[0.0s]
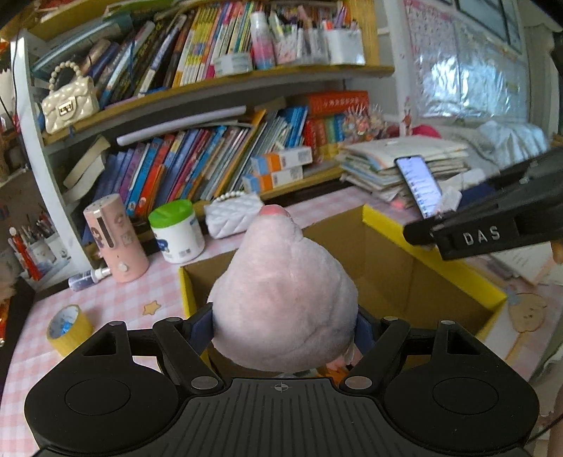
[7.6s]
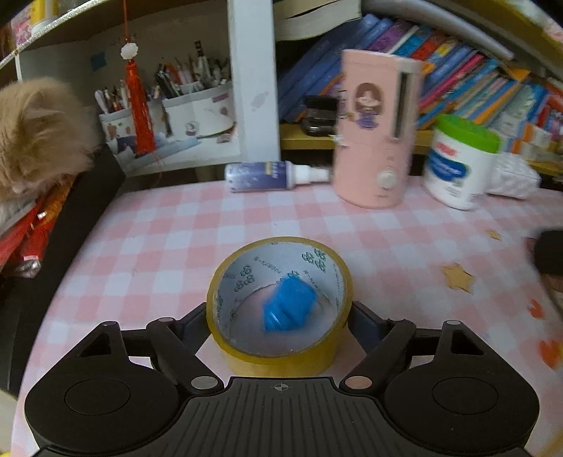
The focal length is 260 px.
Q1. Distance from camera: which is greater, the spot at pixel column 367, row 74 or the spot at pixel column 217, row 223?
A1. the spot at pixel column 217, row 223

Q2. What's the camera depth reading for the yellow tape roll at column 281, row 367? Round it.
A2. about 11cm

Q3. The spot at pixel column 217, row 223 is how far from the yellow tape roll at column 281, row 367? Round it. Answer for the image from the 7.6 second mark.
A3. about 18cm

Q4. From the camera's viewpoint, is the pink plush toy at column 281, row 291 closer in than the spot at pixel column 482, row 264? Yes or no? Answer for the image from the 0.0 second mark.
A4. yes

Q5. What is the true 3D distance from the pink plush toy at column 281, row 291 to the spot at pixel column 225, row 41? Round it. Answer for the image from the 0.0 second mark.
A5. about 63cm

